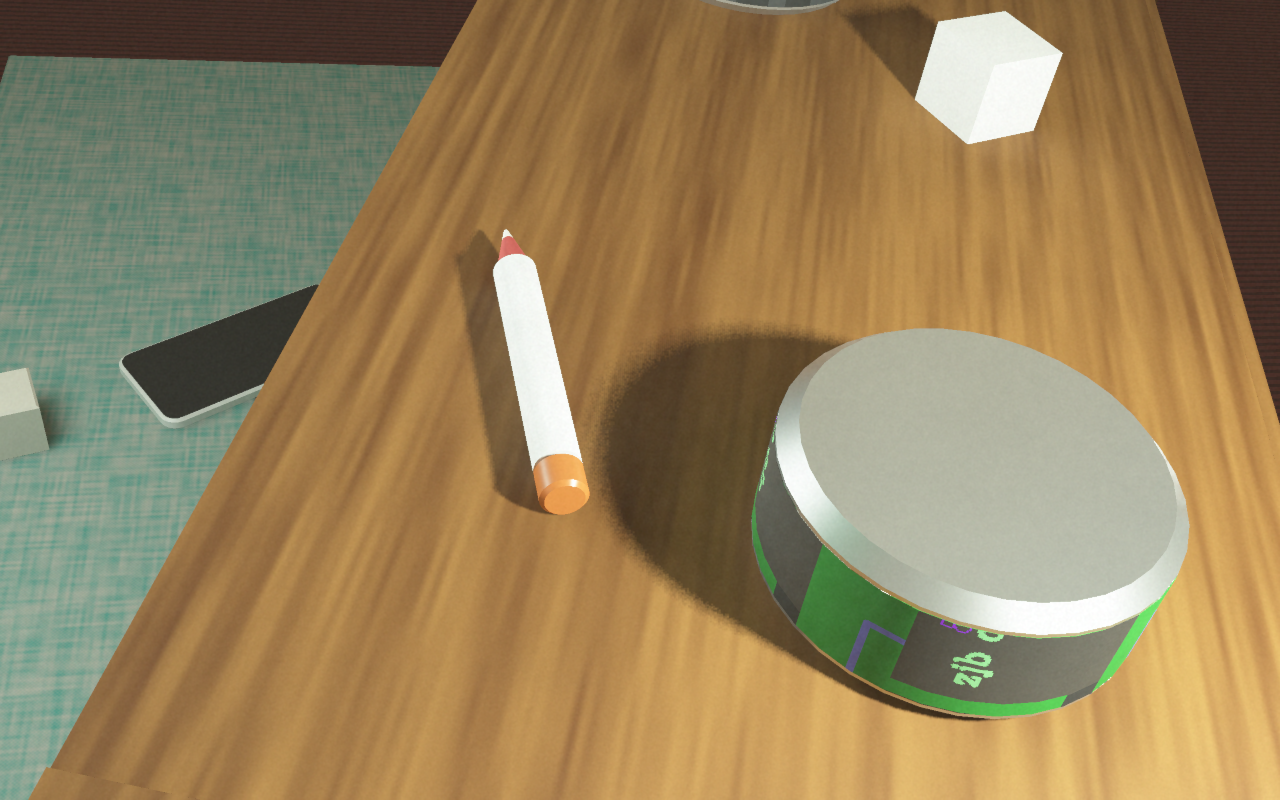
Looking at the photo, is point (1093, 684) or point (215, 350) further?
point (215, 350)

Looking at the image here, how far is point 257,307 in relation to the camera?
0.912 m

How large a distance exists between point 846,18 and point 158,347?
558mm

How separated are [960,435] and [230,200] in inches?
33.07

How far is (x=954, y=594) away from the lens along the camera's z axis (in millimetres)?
243

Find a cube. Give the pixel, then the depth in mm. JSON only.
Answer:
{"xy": [987, 76], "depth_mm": 414}

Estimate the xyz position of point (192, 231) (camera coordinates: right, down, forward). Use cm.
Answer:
(-32.6, -12.3, 97.7)

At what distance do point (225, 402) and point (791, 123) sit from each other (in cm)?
52.9

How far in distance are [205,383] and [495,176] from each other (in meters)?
0.529

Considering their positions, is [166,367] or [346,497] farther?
[166,367]

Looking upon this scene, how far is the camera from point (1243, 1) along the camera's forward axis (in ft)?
12.737

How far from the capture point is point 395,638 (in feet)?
0.859

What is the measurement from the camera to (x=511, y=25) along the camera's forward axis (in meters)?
0.448

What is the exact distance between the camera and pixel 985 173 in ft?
1.369

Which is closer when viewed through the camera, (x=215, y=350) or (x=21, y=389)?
(x=21, y=389)

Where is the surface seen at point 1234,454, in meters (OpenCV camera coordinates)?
(0.148, 0.014, 0.335)

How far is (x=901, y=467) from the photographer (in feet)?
0.868

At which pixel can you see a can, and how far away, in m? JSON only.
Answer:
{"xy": [965, 522], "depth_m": 0.256}

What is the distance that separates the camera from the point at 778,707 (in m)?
0.262
